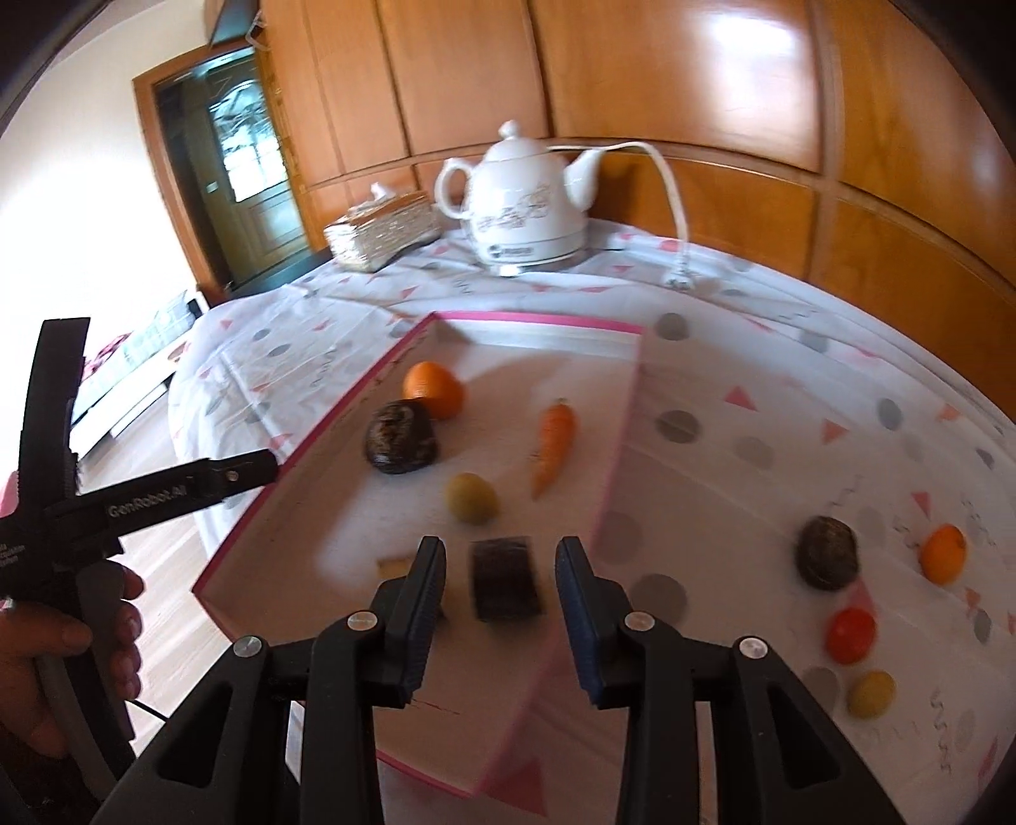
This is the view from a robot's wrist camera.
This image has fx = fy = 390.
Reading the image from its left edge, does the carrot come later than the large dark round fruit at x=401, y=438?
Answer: yes
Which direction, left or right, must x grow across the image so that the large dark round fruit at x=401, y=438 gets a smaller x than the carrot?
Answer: right
